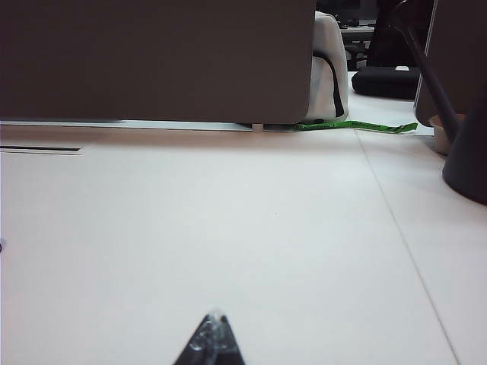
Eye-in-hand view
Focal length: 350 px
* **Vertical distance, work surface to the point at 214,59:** 0.14 meters
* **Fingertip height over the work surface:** 0.16 meters
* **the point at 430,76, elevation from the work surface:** 0.13 meters
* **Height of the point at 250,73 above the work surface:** 0.12 meters
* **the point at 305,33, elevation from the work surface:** 0.19 meters
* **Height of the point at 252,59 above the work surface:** 0.14 meters
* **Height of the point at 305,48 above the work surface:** 0.16 meters
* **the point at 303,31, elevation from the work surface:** 0.19 meters
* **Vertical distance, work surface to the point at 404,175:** 0.00 meters
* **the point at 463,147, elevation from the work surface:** 0.06 meters
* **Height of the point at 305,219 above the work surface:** 0.00 meters
